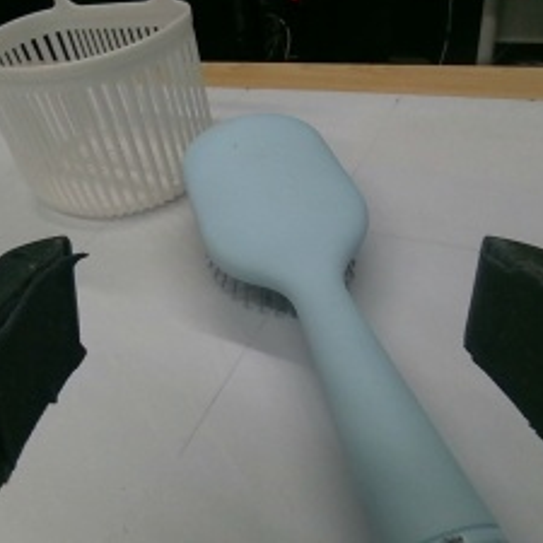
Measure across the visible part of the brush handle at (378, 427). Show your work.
True span ≈ 2.4 cm
Opposite edges: (345, 448), (416, 403)
Span in the image = √((416 − 345)² + (448 − 403)²) = 84 px
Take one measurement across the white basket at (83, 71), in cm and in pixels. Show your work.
True span ≈ 11.6 cm
Opposite edges: (5, 137), (194, 38)
Span in the image = √((194 − 5)² + (137 − 38)²) = 213 px
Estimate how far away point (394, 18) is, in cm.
154.0
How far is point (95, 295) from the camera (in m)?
0.254
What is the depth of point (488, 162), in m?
0.281
